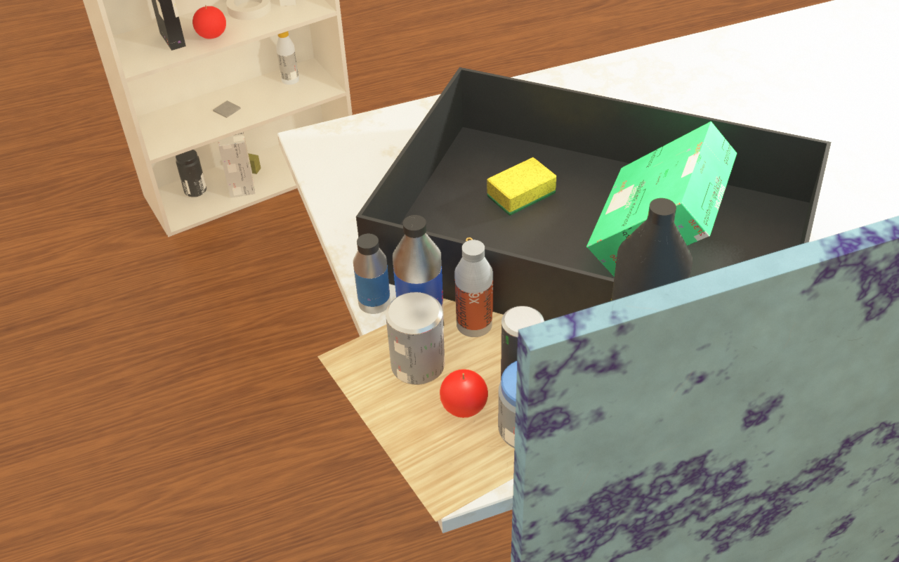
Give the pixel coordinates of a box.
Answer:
[671,177]

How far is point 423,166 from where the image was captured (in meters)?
1.64

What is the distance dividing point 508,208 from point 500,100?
0.22 metres

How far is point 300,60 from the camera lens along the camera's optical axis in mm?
2974

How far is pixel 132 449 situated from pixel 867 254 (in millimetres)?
1958

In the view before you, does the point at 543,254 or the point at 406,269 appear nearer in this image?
the point at 406,269

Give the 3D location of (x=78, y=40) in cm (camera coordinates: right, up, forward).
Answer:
(-130.8, 84.8, 359.4)

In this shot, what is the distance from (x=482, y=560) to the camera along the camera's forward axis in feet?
6.93

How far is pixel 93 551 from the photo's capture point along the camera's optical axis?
2153 millimetres

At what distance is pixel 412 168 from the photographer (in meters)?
1.59

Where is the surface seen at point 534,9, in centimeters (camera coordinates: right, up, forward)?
(30.6, 97.4, 366.0)

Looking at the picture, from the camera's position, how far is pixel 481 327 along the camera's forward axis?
4.655 feet

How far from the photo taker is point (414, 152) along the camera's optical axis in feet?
5.18

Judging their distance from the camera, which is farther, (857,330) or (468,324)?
(468,324)

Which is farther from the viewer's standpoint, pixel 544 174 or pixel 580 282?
pixel 544 174

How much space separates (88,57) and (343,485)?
79.65 inches

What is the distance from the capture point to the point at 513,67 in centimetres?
340.2

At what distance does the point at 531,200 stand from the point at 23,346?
1.56 m
